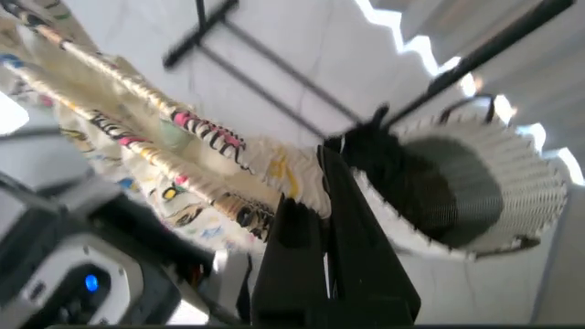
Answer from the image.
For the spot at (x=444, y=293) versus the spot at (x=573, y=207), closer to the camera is the spot at (x=444, y=293).
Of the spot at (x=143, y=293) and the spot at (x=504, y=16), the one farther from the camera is the spot at (x=504, y=16).
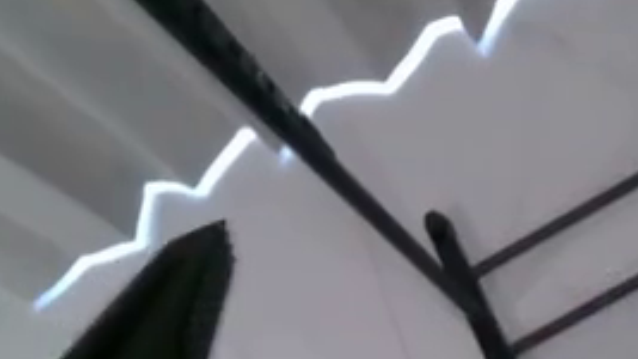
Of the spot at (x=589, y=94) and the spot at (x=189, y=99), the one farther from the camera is the spot at (x=189, y=99).
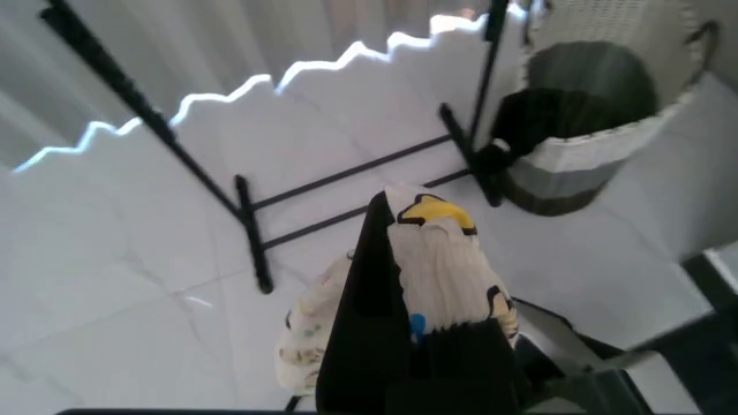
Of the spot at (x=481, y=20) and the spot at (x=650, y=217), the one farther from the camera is the spot at (x=481, y=20).
